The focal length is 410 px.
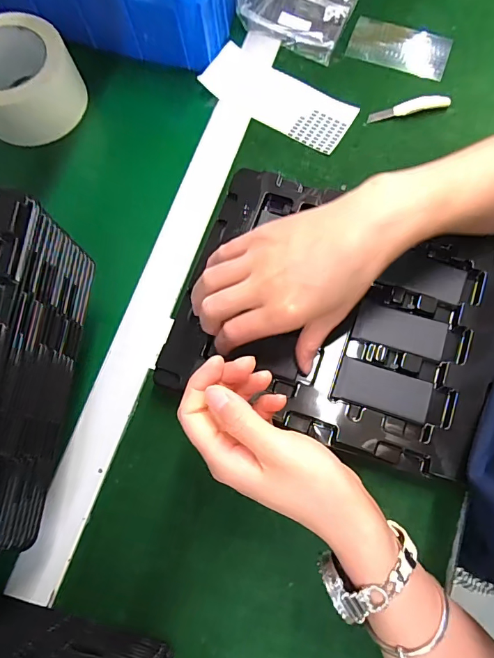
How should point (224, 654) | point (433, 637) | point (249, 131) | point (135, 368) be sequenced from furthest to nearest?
1. point (249, 131)
2. point (135, 368)
3. point (224, 654)
4. point (433, 637)

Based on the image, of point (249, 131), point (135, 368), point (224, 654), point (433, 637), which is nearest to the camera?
point (433, 637)

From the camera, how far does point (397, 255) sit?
28.3 cm

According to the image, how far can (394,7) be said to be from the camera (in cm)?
49.6

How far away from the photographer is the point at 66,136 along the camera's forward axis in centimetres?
48.0

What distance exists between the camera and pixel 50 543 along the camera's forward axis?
33.1 centimetres

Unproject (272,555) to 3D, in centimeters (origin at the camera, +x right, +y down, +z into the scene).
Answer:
(2.1, 19.1, 31.8)

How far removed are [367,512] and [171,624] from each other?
0.652ft

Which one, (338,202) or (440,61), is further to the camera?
(440,61)

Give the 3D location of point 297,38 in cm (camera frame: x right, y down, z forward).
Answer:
(5.8, -31.2, 47.9)

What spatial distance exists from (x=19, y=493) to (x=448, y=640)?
31.1 centimetres

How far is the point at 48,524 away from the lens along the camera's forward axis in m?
0.337

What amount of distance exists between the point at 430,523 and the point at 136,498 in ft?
0.814

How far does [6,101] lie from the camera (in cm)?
42.1

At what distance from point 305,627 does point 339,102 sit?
19.77 inches

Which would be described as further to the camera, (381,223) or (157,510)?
(157,510)

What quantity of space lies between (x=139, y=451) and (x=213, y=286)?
160 millimetres

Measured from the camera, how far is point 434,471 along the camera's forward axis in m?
0.295

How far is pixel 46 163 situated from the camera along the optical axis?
48.6 centimetres

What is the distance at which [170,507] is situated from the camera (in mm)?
337

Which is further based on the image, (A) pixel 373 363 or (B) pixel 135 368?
(B) pixel 135 368

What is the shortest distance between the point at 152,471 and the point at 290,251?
0.715ft

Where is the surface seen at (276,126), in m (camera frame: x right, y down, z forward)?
(0.033, -0.210, 0.457)
